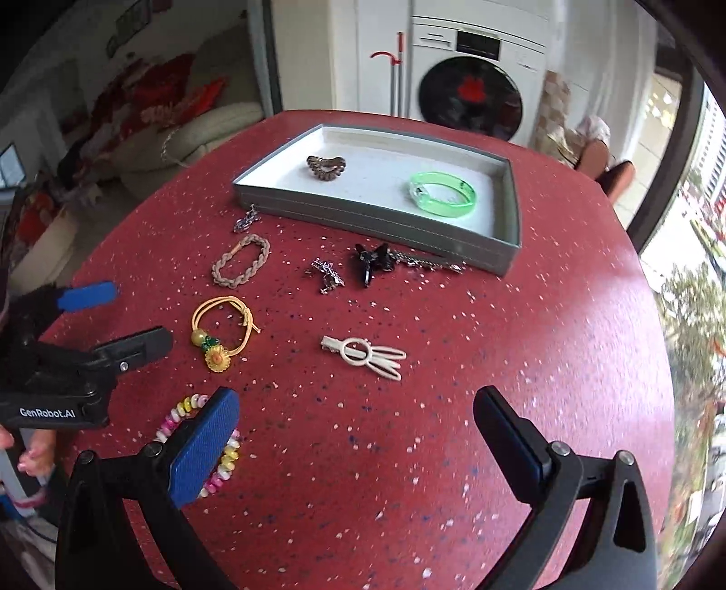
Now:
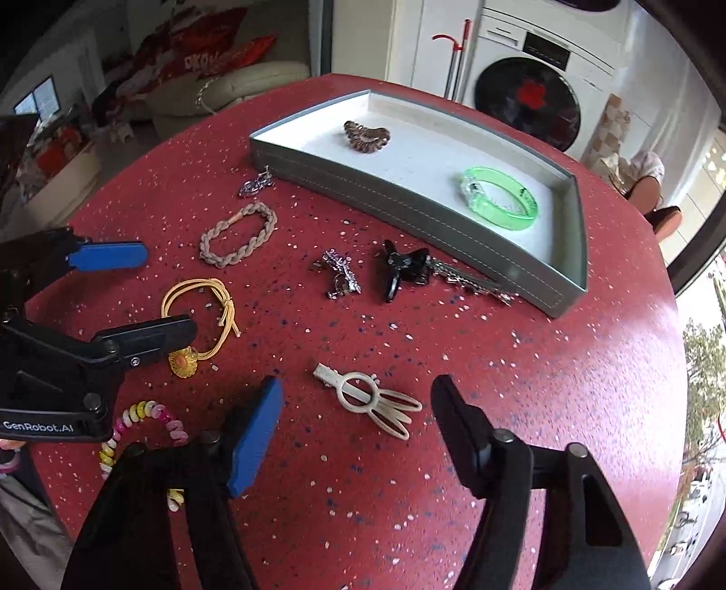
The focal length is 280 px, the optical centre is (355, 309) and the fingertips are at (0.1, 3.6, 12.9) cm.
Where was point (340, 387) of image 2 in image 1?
[342, 349]
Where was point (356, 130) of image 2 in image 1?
[317, 163]
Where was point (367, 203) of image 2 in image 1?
[337, 220]
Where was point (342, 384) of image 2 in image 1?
[343, 347]
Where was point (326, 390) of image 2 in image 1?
[332, 356]
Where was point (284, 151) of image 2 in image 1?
[263, 191]
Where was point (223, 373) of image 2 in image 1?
[252, 361]
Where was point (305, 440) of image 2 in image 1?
[324, 395]
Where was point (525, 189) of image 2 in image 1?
[463, 181]
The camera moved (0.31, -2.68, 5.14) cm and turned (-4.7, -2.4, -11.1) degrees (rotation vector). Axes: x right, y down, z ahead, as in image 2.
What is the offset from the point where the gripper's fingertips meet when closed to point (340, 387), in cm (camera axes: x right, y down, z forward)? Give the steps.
Same point in image 1: (342, 349)
Lens distortion: small
Corrected for the turn = (342, 349) rotated by (4.7, 2.4, 11.1) degrees = (349, 324)
Disparity in y = 324 - 387 = -63 px
Pixels from centre = 324 - 309 = 15 px
Depth = (focal length · move down - pixels from centre · move ahead) / disparity = (280 · (-2.68) - 15 · 5.14) / (-63) = (-750.4 - 77.1) / (-63) = -827.5 / (-63) = 13.1 cm
Right of the camera = (x - centre x) · depth / focal length = (340 - 355) · 13.1 / 280 = -0.7 cm
Down from the camera = (y - centre y) · depth / focal length = (387 - 309) · 13.1 / 280 = 3.6 cm
Offset = (right, down, depth) - fingertips = (-0.7, 3.6, 13.1) - (0.1, 3.6, 12.9) = (-0.8, 0.0, 0.2) cm
Would the fingertips close on that exact spot? yes
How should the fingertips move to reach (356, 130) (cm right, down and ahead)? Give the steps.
Same point in image 1: (317, 163)
Lens distortion: too large to triangulate
Depth by eye ≈ 24.3 cm
Right of the camera ≈ 0.1 cm
Down from the camera ≈ -18.2 cm
Offset = (right, down, depth) - fingertips = (0.1, -18.2, 24.3) - (0.1, 3.6, 12.9) = (0.0, -21.8, 11.4) cm
Would the fingertips close on that exact spot? no
